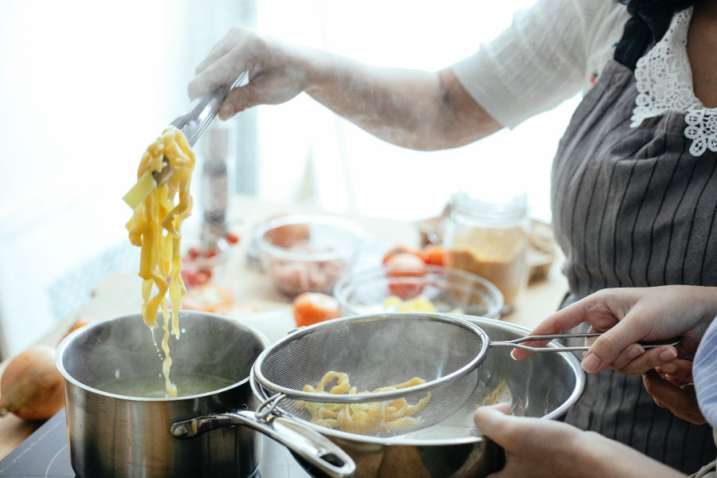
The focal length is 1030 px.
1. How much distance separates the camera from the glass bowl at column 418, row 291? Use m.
~1.29 m
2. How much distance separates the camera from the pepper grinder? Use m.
~1.37 m
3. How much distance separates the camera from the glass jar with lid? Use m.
~1.29 m
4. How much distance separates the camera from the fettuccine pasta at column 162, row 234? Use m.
~0.89 m
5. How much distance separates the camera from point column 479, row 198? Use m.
~1.28 m
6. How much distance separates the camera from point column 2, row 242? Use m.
~1.57 m
